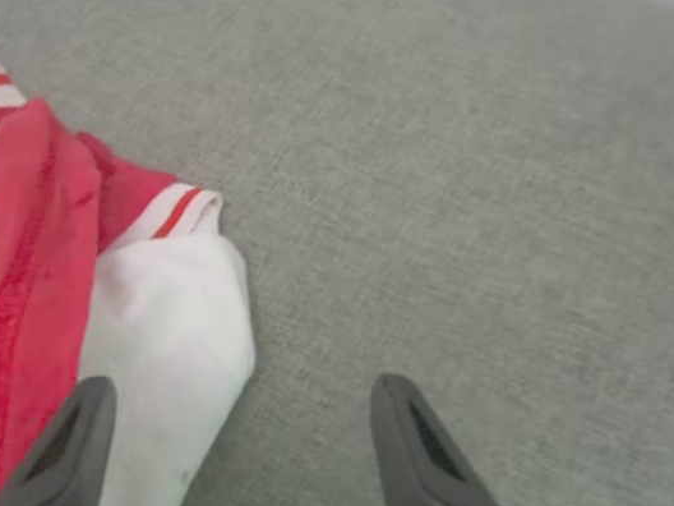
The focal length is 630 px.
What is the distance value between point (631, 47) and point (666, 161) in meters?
0.059

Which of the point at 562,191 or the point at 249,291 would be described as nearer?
the point at 249,291

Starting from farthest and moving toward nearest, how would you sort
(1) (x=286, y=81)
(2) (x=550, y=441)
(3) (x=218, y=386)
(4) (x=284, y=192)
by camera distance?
1. (1) (x=286, y=81)
2. (4) (x=284, y=192)
3. (2) (x=550, y=441)
4. (3) (x=218, y=386)

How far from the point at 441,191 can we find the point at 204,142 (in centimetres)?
7.6

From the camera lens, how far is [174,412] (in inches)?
5.24

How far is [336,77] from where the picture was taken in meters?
0.228

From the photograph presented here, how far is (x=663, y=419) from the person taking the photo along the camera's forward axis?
0.170 meters

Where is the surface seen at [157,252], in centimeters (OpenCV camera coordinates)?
(-4.4, 0.0, 15.3)

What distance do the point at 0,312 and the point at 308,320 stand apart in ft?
0.264

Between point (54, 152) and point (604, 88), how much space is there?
0.187 m

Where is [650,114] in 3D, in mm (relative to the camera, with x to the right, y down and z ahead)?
(103, -46, 234)

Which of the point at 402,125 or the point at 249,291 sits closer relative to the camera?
the point at 249,291

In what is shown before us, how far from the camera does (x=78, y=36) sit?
0.758 ft

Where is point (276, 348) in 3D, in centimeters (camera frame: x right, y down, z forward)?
(-1.6, 2.6, 17.0)

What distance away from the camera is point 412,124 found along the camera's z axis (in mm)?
218

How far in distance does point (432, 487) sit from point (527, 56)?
19.7cm

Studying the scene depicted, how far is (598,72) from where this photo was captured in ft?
0.804

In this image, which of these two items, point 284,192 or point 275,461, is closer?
point 275,461

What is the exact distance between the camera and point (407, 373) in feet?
0.556

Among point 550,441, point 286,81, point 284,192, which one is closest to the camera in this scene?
point 550,441

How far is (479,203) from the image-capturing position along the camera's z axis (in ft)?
0.662

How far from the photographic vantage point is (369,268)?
18.5 centimetres

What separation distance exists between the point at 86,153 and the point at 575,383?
13.9 centimetres
